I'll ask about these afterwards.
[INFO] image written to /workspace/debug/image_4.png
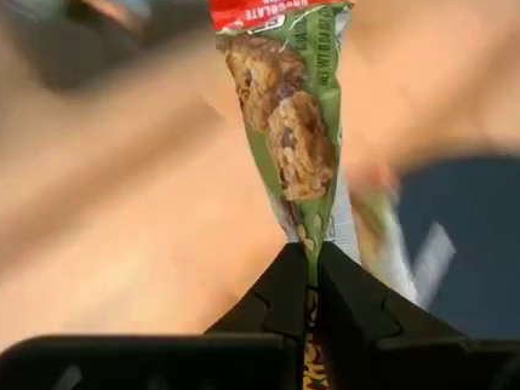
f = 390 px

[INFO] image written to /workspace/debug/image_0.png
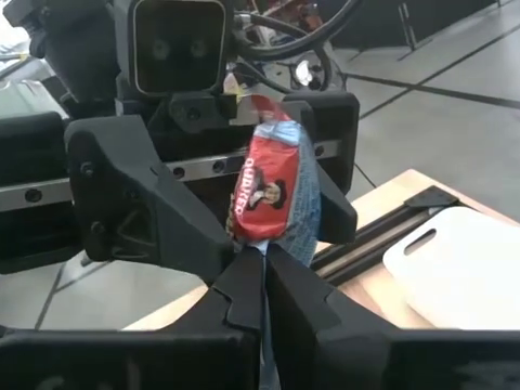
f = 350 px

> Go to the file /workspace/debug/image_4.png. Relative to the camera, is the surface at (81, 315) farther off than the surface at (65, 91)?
No
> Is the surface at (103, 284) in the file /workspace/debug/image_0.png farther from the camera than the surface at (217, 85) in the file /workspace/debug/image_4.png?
Yes
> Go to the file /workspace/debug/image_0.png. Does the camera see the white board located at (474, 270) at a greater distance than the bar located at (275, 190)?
Yes
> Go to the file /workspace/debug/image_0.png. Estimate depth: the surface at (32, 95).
374.1 centimeters
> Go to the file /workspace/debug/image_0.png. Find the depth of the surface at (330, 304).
6.9 centimeters
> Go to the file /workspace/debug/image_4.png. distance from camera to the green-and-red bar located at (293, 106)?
9.5 centimeters
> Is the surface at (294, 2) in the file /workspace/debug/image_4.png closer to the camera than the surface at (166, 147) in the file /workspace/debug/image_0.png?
Yes
